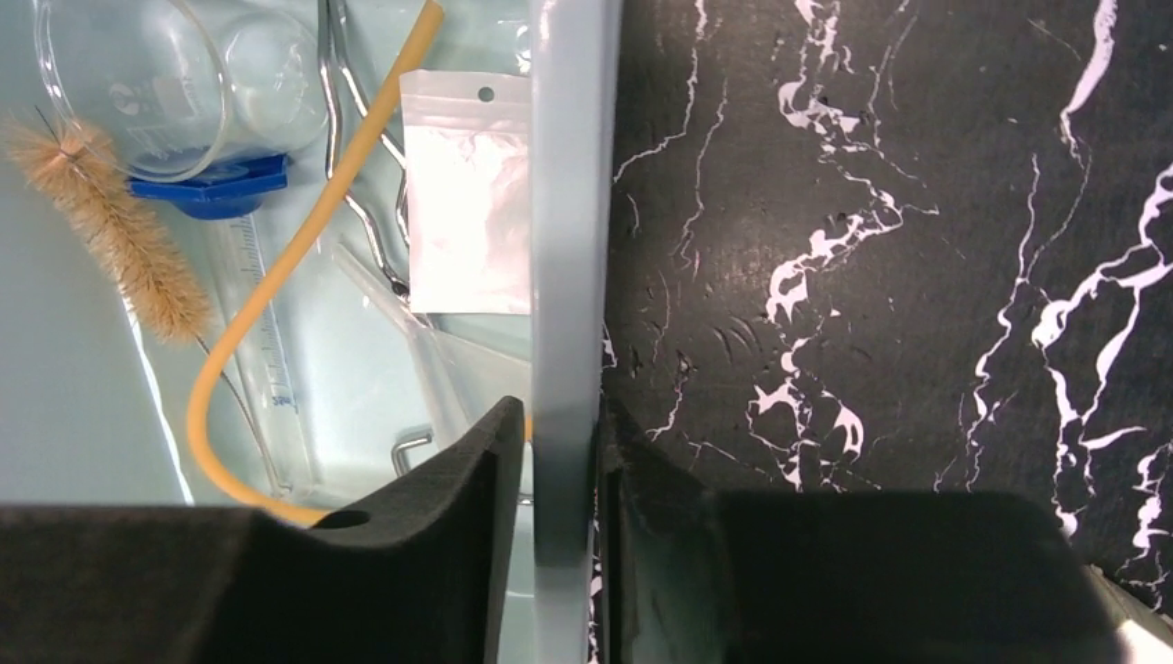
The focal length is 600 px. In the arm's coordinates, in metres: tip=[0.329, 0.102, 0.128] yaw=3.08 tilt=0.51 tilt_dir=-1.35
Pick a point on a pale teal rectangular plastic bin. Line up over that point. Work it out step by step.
Pale teal rectangular plastic bin: pixel (567, 277)
Going straight down, the gripper lands at: (555, 409)
Gap right in the image ≈ 0.008 m
Gap up in the image ≈ 0.044 m
Image right, in the arm's axes = (cos(yaw), sin(yaw)) = (cos(3.08), sin(3.08)) = (-0.998, 0.062)
Image up, in the arm's axes = (-sin(yaw), cos(yaw)) = (-0.062, -0.998)
Move = gap right × image right + gap up × image up = 0.008 × (-0.998, 0.062) + 0.044 × (-0.062, -0.998) = (-0.011, -0.043) m
Goal = tip + move = (0.329, 0.102) + (-0.011, -0.043) = (0.318, 0.059) m
Distance to move = √((-0.011)² + (-0.043)²) = 0.044 m
Lined up already (within 0.02 m)? 0.044 ≥ 0.02, so no
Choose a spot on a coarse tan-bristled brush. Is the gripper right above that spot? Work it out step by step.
Coarse tan-bristled brush: pixel (125, 228)
Going straight down, the gripper lands at: (555, 409)
Gap right in the image ≈ -0.169 m
Gap up in the image ≈ 0.029 m
Image right, in the arm's axes = (cos(yaw), sin(yaw)) = (cos(3.08), sin(3.08)) = (-0.998, 0.062)
Image up, in the arm's axes = (-sin(yaw), cos(yaw)) = (-0.062, -0.998)
Move = gap right × image right + gap up × image up = -0.169 × (-0.998, 0.062) + 0.029 × (-0.062, -0.998) = (0.167, -0.039) m
Goal = tip + move = (0.329, 0.102) + (0.167, -0.039) = (0.496, 0.063) m
Distance to move = √(0.167² + (-0.039)²) = 0.171 m
Lined up (within 0.02 m)? 0.171 ≥ 0.02, so no
